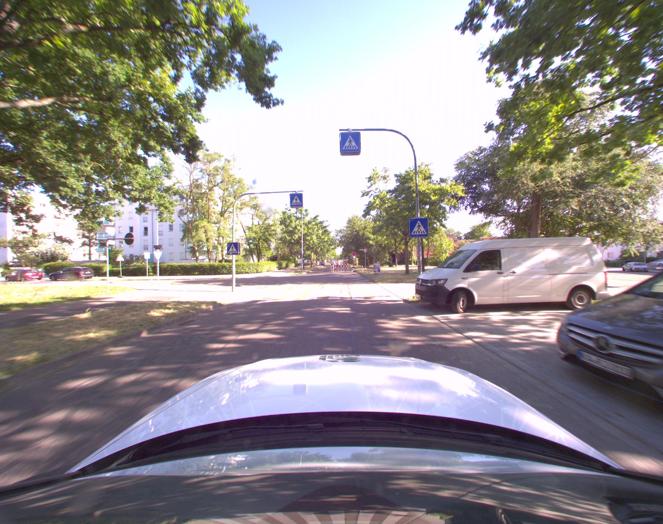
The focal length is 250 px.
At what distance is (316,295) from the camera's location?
1112 cm

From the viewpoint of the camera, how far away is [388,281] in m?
17.5

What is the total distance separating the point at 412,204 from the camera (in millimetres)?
20426

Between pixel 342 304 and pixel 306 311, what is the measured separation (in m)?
1.67

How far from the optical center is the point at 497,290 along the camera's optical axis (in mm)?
7065

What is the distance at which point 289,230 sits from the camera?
42.6 meters

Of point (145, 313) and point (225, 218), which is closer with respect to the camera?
point (145, 313)

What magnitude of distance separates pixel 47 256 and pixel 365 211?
55.5 meters

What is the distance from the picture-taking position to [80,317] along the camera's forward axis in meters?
6.96

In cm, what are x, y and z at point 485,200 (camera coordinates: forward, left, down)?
(1943, -1166, -465)

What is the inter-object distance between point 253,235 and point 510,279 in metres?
42.5

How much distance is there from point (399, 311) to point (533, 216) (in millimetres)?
21124

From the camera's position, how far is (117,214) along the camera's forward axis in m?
18.2

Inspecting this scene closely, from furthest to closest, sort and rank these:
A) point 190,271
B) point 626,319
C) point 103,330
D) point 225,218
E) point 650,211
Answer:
point 225,218, point 190,271, point 650,211, point 103,330, point 626,319

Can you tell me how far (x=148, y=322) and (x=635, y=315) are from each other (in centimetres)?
918

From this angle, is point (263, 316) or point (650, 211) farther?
point (650, 211)

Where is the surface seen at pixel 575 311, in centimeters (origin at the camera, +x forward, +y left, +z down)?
(326, -314, 66)

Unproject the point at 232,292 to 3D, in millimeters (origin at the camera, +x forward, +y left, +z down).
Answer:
(13879, 5790, 1784)

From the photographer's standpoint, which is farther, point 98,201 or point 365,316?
point 98,201

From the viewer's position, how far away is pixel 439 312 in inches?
280

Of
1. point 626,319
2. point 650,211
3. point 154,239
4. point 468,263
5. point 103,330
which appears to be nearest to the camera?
point 626,319

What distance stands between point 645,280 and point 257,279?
24131 mm

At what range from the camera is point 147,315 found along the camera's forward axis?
7.21 metres
